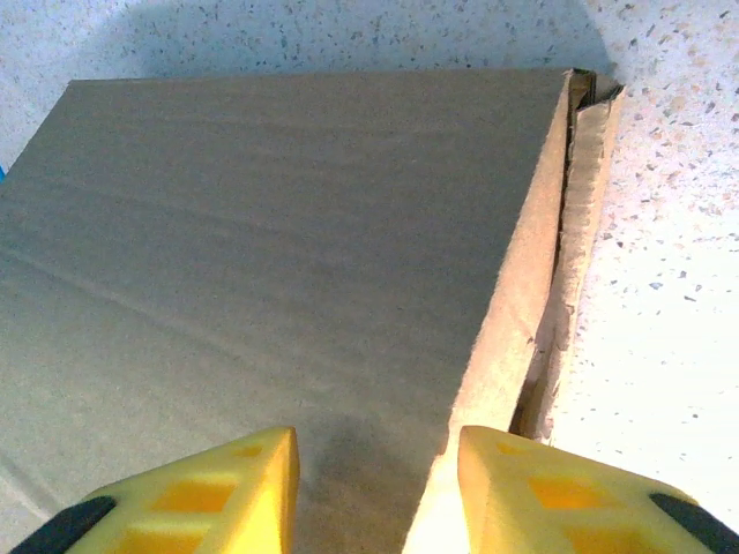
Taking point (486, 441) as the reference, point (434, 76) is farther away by 5.5 cm.
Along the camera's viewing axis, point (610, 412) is 20.8 cm out.
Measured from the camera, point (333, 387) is 11.2 cm away.
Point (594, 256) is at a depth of 18.3 cm.
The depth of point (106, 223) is 18.1 cm.
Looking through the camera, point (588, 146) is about 12.1 cm away.
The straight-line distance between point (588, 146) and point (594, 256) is 7.5 cm.
